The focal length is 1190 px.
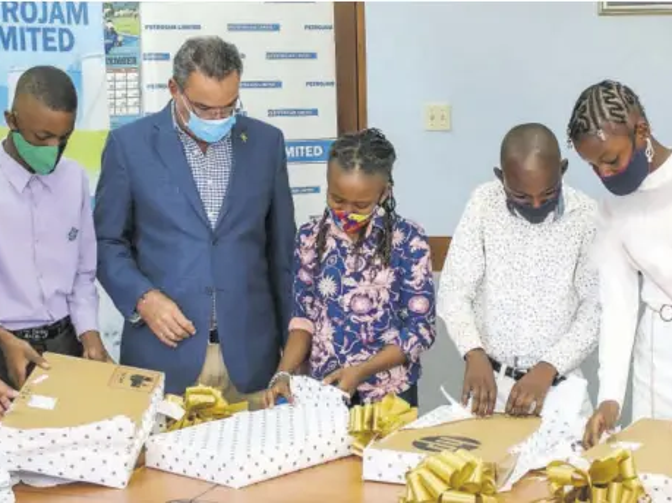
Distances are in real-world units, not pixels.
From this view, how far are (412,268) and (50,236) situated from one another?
36.4 inches

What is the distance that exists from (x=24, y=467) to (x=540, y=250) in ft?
4.03

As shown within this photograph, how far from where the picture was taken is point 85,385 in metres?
2.37

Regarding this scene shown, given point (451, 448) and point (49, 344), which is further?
point (49, 344)

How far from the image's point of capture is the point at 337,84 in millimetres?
4819

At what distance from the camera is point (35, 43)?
167 inches

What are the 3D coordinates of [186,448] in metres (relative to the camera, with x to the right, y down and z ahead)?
(-0.29, 0.38, 2.28)

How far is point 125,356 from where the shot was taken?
298 centimetres

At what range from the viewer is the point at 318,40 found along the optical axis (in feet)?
15.4

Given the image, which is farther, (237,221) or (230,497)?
(237,221)

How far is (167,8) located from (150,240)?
71.4 inches

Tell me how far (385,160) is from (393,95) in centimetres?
215

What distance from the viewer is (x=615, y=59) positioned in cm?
469

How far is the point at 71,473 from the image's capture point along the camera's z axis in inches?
87.6

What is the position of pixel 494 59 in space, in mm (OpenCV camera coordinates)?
(620, -758, 4734)

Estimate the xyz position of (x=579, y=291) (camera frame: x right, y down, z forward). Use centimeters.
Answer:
(55, 9, 272)

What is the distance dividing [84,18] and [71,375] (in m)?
2.30

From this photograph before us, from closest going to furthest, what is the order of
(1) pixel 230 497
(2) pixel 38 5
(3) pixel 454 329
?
(1) pixel 230 497, (3) pixel 454 329, (2) pixel 38 5

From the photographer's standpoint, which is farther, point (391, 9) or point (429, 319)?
point (391, 9)

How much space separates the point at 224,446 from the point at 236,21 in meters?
2.61

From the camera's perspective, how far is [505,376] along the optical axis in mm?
2704

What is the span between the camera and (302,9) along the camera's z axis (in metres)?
4.65

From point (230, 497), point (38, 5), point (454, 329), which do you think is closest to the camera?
point (230, 497)
